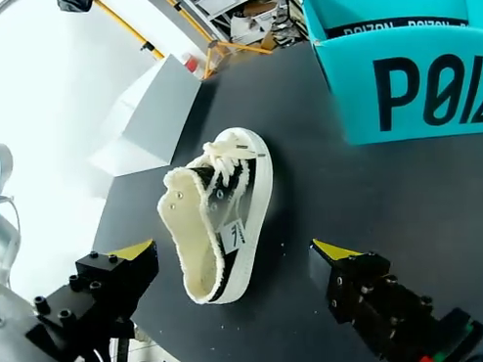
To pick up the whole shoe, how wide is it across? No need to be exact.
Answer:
Approx. 13 cm.
